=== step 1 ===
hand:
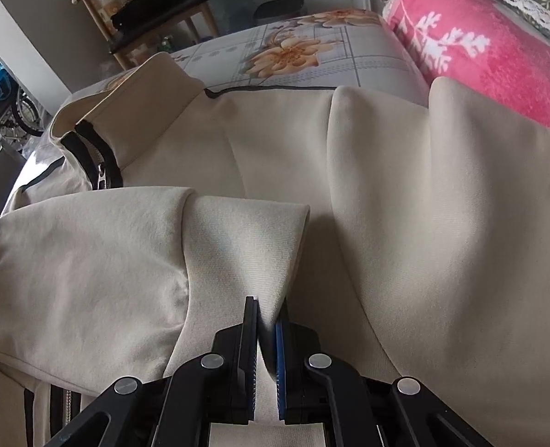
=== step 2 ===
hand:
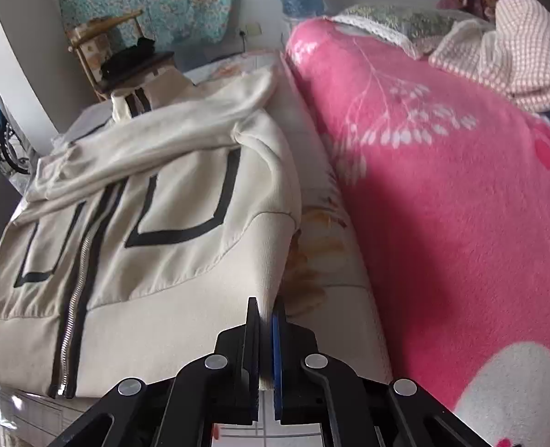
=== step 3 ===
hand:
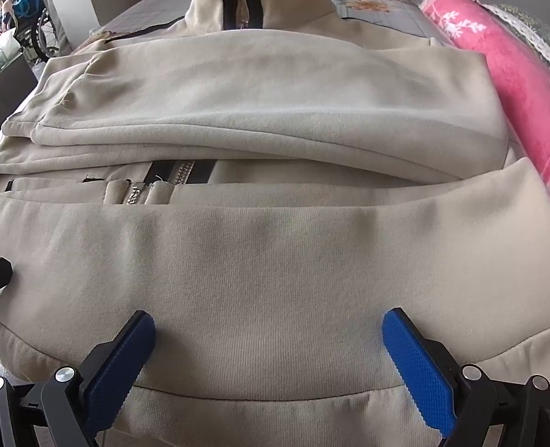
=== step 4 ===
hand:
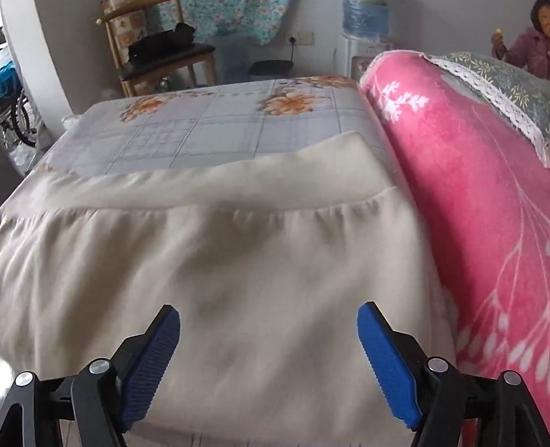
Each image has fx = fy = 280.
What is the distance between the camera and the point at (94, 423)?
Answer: ~0.044 metres.
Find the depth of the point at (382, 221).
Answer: ~0.203 metres.
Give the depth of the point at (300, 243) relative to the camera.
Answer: ~0.199 metres.
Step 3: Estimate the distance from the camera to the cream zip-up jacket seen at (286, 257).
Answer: ~0.120 metres.
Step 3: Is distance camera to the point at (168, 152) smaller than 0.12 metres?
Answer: No.
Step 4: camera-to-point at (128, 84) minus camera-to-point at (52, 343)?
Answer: ~0.747 metres.
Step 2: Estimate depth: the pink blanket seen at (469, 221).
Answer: ~0.175 metres.
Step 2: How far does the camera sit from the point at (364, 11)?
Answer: ~0.475 metres.
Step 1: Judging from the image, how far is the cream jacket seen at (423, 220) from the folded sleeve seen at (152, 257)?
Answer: ~0.137 metres.
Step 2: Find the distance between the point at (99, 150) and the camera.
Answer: ~0.400 metres.
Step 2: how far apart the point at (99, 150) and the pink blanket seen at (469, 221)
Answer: ~0.510 metres.
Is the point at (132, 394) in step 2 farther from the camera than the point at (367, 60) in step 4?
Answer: No.
